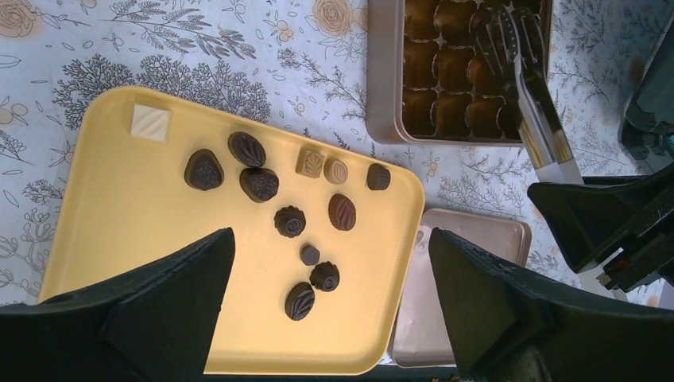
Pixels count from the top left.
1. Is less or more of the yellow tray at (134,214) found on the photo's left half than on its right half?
more
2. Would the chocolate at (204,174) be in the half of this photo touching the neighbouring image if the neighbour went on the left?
yes
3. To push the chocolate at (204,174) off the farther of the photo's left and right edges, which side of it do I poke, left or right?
left
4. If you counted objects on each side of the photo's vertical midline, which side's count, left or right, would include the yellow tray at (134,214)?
left
